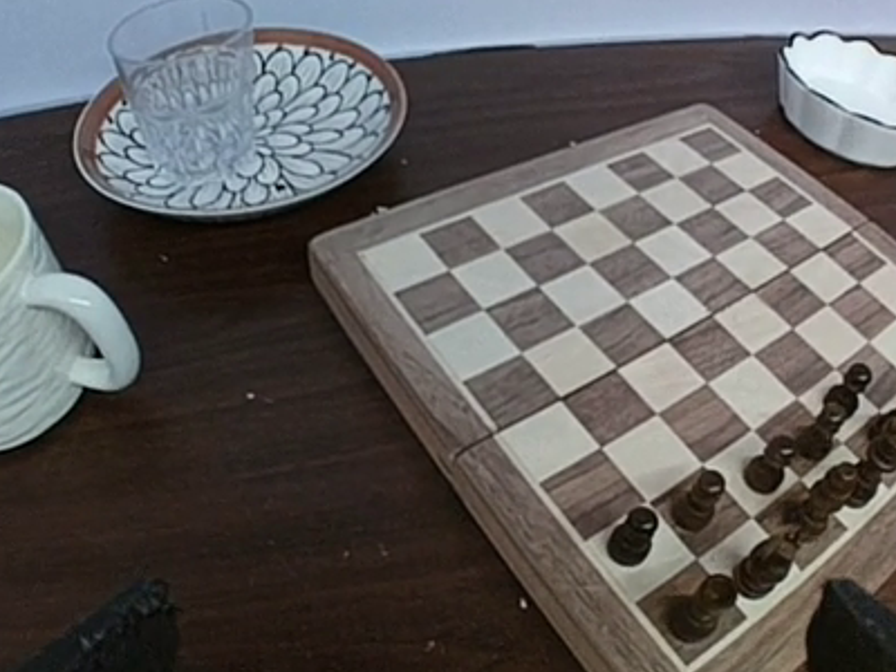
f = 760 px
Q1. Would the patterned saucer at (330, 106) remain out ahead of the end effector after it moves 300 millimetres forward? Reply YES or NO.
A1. YES

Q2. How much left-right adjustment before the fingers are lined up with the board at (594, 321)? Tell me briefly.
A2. 45 millimetres right, approximately.

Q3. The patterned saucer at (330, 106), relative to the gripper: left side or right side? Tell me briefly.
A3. Left, judging by the image.

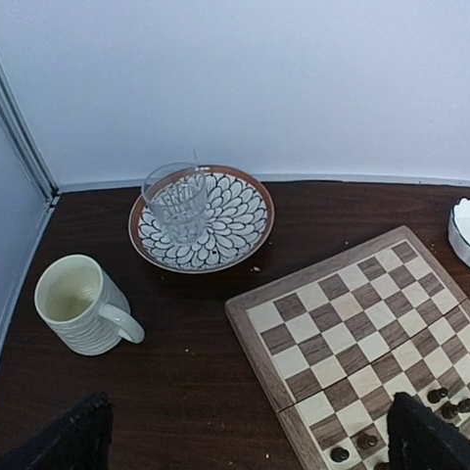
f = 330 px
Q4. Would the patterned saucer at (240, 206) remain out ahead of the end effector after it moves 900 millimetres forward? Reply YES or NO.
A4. NO

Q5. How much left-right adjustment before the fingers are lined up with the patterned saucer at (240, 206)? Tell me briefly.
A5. 17 millimetres left, approximately.

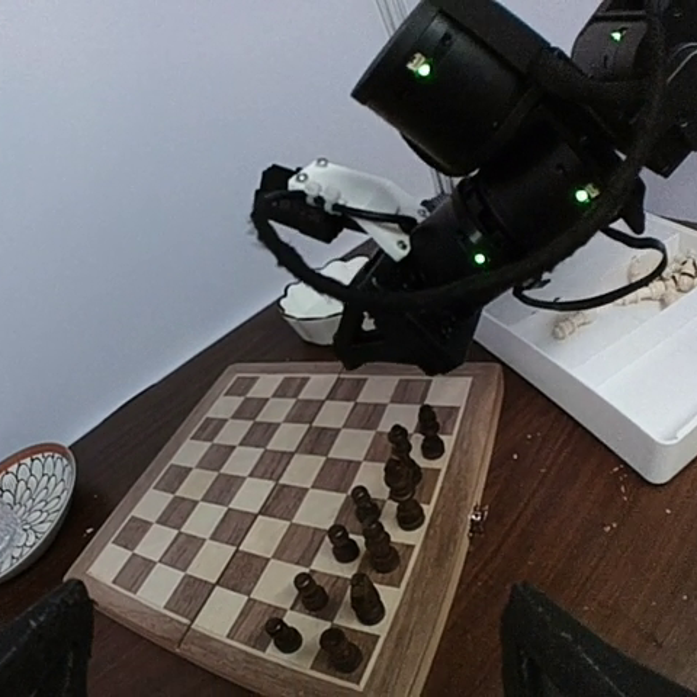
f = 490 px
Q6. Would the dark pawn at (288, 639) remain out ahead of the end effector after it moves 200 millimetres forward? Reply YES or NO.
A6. NO

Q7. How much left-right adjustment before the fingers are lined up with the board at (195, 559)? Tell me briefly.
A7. 73 millimetres left, approximately.

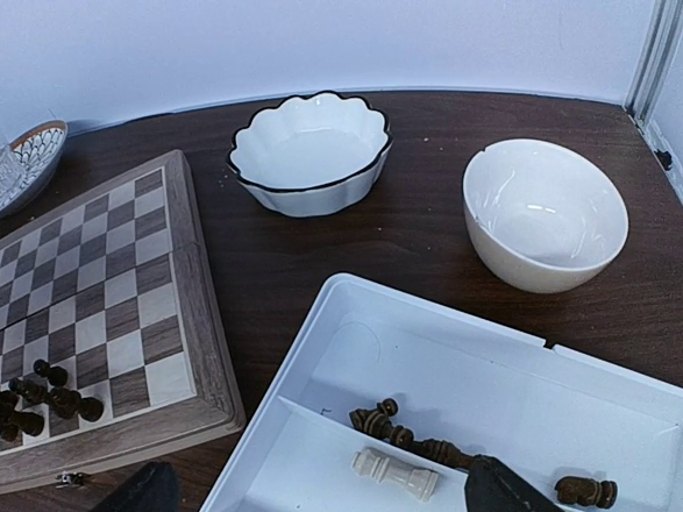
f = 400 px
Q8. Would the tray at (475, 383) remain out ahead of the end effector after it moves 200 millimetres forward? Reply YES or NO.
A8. NO

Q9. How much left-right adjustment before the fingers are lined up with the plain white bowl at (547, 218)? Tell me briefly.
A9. 173 millimetres right, approximately.

